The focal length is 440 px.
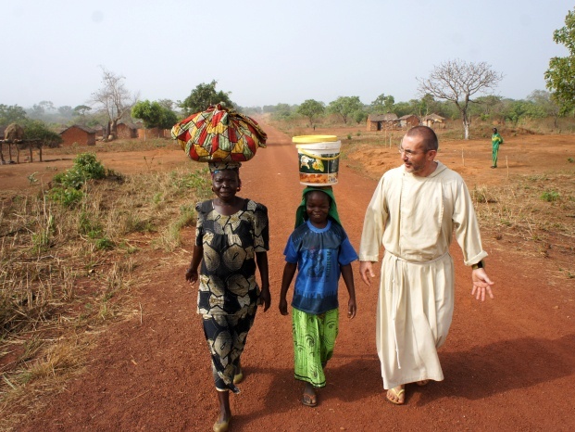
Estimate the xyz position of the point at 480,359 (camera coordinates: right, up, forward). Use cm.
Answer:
(156, -116, 355)

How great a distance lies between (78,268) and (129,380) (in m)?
2.72

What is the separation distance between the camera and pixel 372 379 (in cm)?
331

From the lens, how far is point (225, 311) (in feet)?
9.29

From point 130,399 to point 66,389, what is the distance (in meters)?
0.50

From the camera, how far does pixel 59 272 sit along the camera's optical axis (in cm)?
530

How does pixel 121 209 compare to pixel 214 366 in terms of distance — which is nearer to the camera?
pixel 214 366

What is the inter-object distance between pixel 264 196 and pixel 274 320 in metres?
6.19

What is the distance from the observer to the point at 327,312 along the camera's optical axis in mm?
2921

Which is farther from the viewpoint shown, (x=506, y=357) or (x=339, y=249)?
(x=506, y=357)

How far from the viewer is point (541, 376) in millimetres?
3281

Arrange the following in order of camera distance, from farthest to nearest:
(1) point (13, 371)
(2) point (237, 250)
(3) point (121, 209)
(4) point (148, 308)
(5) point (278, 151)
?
(5) point (278, 151) > (3) point (121, 209) > (4) point (148, 308) > (1) point (13, 371) > (2) point (237, 250)

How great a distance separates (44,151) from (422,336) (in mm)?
32287

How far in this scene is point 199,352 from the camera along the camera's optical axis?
3741 millimetres

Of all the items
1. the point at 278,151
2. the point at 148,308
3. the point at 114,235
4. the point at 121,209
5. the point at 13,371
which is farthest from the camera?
the point at 278,151

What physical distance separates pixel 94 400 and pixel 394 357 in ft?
6.98

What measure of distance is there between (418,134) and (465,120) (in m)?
28.7

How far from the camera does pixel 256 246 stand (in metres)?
2.88

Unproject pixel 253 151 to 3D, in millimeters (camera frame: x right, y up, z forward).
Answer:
(-216, 407, 2772)

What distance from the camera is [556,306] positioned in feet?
14.7

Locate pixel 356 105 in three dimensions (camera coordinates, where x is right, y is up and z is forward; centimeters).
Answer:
(1065, 1697, 6715)

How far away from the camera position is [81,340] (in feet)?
12.8

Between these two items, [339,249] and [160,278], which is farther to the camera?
[160,278]
